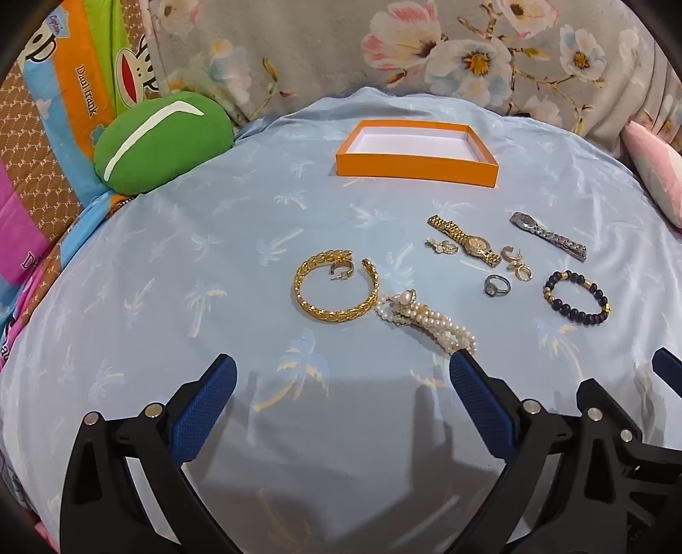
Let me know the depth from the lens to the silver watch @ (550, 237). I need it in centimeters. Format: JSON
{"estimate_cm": 19.5}
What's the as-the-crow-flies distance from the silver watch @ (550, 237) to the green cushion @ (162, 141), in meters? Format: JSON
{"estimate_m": 0.681}
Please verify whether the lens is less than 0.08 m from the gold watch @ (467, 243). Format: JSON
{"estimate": false}
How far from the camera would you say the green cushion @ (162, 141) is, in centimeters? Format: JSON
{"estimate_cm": 41.4}
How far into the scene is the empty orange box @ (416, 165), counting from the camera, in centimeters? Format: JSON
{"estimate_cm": 28.9}
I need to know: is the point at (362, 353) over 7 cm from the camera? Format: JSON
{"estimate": true}
